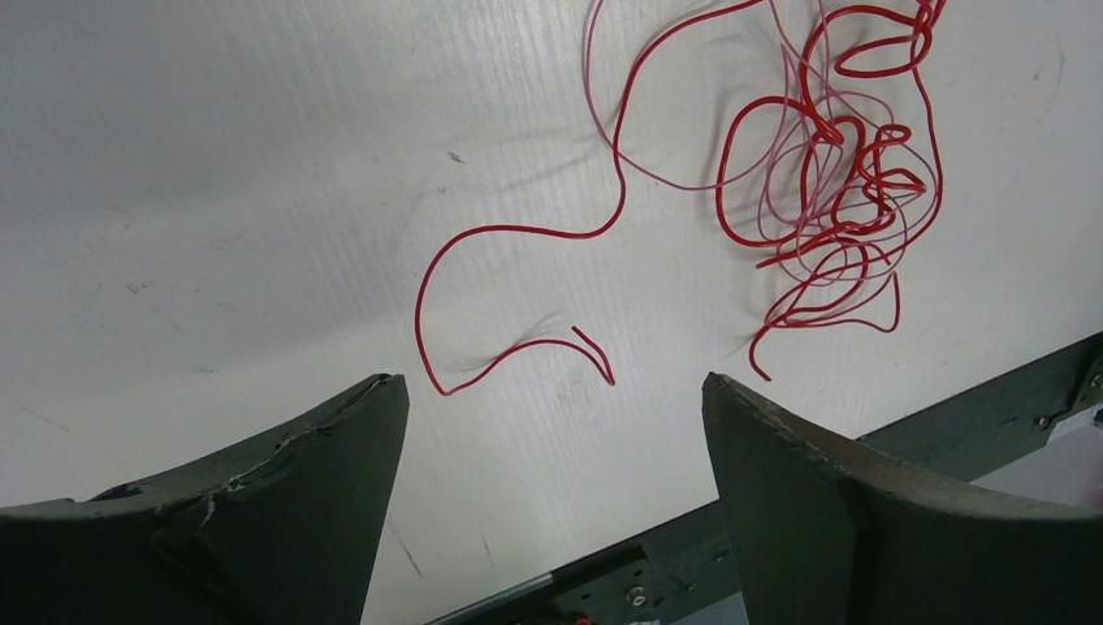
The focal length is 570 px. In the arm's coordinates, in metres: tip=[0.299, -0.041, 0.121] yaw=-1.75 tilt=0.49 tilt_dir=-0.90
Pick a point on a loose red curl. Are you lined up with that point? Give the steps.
Loose red curl: at (526, 229)
Spot straight below the gripper: (475, 245)
Offset right in the image ≈ 0.022 m
Offset up in the image ≈ 0.004 m
Image right, in the arm's axes = (cos(yaw), sin(yaw)) = (cos(-1.75), sin(-1.75)) = (-0.178, -0.984)
Image up, in the arm's axes = (-sin(yaw), cos(yaw)) = (0.984, -0.178)
Move = offset right × image right + offset up × image up = 0.022 × (-0.178, -0.984) + 0.004 × (0.984, -0.178) = (0.000, -0.022) m
New position = tip + move = (0.299, -0.041) + (0.000, -0.022) = (0.299, -0.063) m
Length of the move = √(0.000² + (-0.022)²) = 0.022 m
Lined up (within 0.02 m)? 0.022 ≥ 0.02, so no
